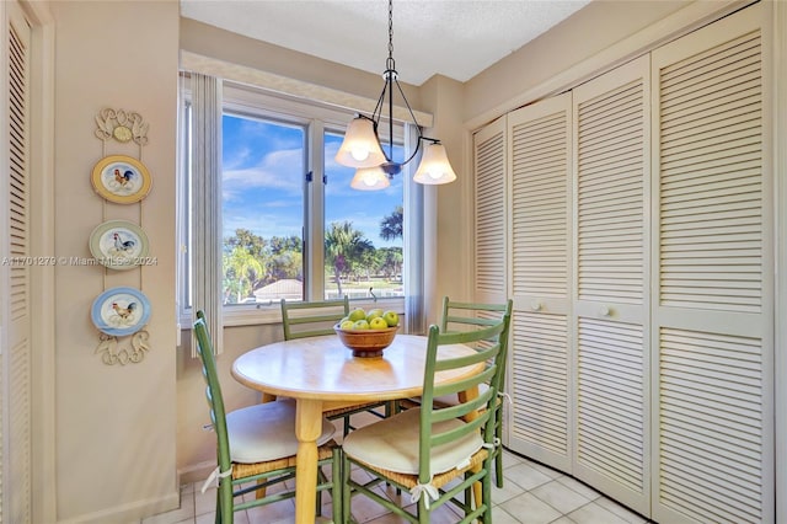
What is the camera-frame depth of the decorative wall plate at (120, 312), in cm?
173.0
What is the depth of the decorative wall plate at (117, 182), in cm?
174.7
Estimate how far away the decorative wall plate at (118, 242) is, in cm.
173.9
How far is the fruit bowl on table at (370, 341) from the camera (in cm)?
166.6
